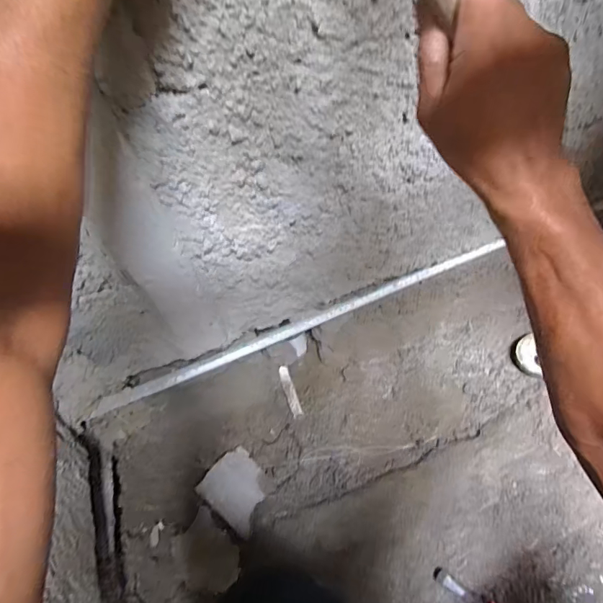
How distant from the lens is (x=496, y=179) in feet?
0.842

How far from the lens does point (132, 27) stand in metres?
0.394

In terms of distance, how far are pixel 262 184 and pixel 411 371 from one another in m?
0.530

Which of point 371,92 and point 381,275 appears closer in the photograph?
point 371,92

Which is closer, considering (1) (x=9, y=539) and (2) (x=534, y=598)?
(1) (x=9, y=539)

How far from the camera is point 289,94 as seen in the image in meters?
0.469

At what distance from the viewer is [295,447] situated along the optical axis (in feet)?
2.676

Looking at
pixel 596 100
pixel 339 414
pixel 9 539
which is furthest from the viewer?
pixel 339 414

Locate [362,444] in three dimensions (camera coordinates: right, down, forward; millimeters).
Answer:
(119, 275, 799)

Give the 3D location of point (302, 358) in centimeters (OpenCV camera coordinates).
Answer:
(0.5, 13.1, 96.7)

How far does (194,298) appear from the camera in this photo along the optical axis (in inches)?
24.04

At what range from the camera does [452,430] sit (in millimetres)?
781

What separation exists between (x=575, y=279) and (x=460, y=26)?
0.529ft

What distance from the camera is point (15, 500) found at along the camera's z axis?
0.203 meters

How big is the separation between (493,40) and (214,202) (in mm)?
381

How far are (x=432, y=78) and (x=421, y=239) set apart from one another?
0.475m

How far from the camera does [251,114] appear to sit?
1.558ft

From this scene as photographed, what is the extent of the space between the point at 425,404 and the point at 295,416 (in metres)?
0.263

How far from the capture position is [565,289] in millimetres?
253

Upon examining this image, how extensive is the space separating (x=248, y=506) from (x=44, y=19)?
713 mm

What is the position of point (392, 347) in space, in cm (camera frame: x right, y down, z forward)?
(20.2, 10.2, 91.0)

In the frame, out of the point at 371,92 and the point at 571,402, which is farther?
the point at 371,92

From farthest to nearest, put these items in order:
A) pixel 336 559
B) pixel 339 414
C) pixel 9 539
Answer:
pixel 339 414 > pixel 336 559 > pixel 9 539
